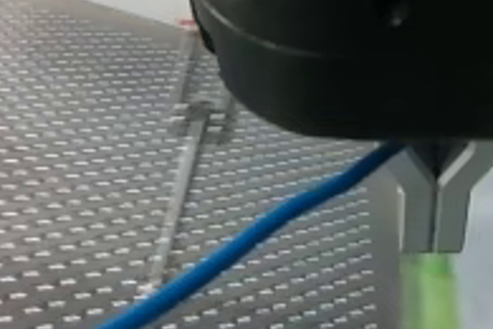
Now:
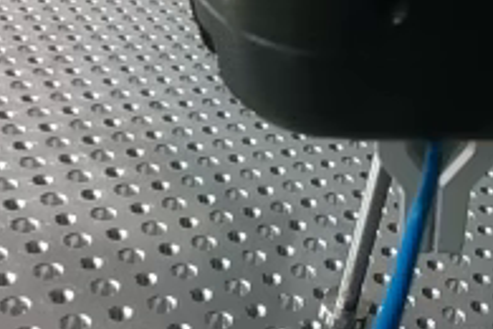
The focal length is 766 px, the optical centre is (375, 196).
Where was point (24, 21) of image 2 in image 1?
out of view
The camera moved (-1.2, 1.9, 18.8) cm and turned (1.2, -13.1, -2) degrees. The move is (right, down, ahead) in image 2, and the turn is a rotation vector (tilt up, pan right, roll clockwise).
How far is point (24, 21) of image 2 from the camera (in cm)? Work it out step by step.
Same point in image 1: out of view, so can't triangulate
Estimated depth ≈ 43.4 cm
